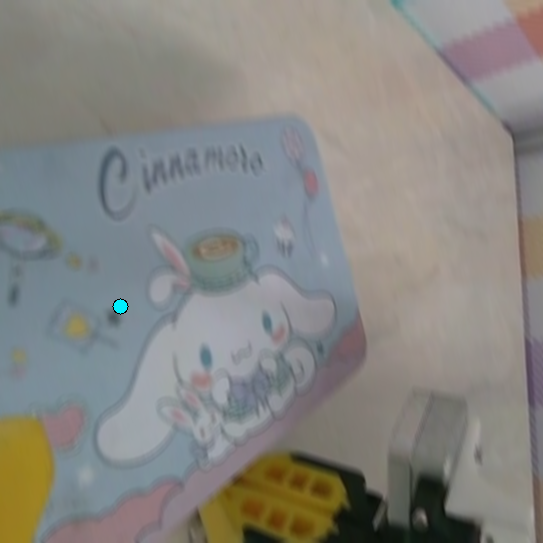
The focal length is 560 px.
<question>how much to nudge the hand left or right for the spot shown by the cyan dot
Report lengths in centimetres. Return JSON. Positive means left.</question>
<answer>{"left_cm": 6.6}</answer>
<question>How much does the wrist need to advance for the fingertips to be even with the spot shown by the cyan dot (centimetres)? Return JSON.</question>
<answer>{"value_cm": 8.2}</answer>
